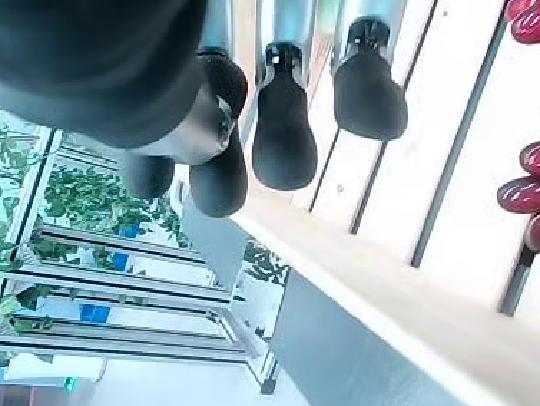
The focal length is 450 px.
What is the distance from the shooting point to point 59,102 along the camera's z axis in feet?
0.226

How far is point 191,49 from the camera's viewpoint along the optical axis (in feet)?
0.261

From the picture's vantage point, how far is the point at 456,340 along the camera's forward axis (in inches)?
6.75

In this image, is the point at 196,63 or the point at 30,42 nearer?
the point at 30,42

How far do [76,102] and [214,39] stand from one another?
3.20 inches

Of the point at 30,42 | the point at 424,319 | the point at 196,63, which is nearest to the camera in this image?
the point at 30,42

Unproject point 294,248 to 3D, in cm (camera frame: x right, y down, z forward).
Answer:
(1.2, 2.3, 23.6)

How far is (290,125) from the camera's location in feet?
0.447

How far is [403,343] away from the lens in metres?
0.151

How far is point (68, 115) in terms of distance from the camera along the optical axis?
0.074 m

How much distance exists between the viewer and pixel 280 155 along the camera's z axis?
135 millimetres

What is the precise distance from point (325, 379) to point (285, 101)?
310 millimetres

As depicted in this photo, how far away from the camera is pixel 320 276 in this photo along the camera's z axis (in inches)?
7.98

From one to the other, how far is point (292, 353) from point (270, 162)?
0.329 m

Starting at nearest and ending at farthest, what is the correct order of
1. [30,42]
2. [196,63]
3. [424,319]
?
[30,42] < [196,63] < [424,319]

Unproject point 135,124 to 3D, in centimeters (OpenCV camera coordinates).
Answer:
(-2.5, -1.5, 8.1)

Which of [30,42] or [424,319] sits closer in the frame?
[30,42]

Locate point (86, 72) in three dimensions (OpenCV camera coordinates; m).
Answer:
(-0.027, -0.019, 0.063)

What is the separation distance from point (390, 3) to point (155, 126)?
8.0cm

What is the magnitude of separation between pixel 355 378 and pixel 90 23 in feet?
1.174

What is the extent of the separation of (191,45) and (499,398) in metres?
0.116

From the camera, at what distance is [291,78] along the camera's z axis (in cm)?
14.2
